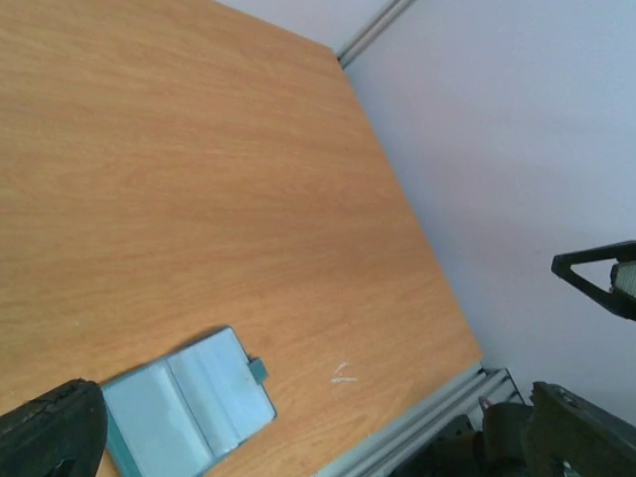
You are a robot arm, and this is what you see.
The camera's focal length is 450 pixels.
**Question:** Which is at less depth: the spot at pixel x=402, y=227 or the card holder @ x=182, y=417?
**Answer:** The card holder @ x=182, y=417

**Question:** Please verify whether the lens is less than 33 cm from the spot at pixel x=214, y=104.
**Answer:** Nope

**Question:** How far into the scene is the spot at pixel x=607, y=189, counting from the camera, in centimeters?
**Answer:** 70 cm

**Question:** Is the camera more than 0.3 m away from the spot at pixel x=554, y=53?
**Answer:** Yep

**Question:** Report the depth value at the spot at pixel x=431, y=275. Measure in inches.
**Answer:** 32 in

